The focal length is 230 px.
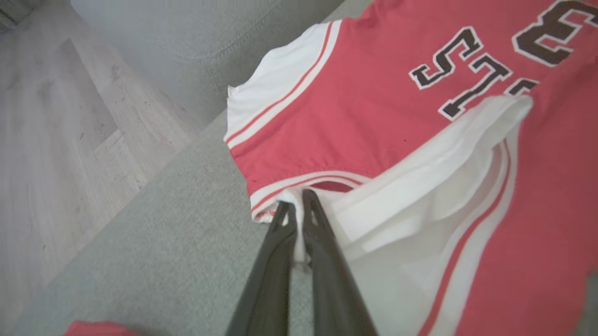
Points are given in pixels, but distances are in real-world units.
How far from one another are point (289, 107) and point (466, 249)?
155 millimetres

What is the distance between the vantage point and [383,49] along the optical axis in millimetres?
188

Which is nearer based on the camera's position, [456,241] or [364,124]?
[456,241]

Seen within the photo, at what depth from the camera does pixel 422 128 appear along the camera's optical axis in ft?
0.485

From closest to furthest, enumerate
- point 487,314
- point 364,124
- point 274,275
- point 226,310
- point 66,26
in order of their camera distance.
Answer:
1. point 274,275
2. point 487,314
3. point 226,310
4. point 364,124
5. point 66,26

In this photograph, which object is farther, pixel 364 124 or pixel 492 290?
pixel 364 124

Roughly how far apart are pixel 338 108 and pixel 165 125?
81.1 centimetres

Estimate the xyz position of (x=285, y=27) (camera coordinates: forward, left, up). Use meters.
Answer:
(0.361, 0.022, 0.242)

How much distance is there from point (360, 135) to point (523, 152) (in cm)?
9.0

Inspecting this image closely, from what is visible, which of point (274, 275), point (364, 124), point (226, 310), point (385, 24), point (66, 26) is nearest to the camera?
point (274, 275)

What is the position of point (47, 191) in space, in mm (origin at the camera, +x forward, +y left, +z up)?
(822, 961, -49)

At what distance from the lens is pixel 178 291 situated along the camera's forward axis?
0.155 m

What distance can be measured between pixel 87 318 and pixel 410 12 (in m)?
0.377

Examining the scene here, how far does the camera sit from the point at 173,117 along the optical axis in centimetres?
80.5

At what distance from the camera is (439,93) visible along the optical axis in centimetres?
15.4

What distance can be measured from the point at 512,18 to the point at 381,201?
18.4cm

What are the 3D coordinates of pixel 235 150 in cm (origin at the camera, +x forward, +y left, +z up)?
(18.9, 5.2, 2.3)

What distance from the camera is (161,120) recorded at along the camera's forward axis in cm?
81.4

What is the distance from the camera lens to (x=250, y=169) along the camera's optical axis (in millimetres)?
178

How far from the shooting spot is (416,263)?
0.386 feet

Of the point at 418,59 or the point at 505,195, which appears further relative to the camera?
the point at 418,59

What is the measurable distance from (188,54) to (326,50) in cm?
25.2

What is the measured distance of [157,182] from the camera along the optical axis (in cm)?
22.4
